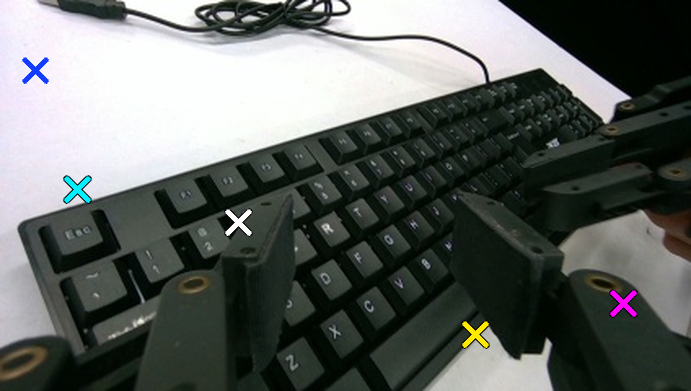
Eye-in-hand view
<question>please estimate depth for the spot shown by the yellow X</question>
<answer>15.8 cm</answer>
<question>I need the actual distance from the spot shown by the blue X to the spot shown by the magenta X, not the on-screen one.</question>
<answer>24.9 cm</answer>
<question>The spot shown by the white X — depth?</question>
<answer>14.2 cm</answer>
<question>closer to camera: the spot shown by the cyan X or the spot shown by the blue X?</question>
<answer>The spot shown by the cyan X</answer>
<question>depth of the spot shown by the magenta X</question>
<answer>5.9 cm</answer>
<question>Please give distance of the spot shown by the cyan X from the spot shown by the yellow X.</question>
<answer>18.4 cm</answer>
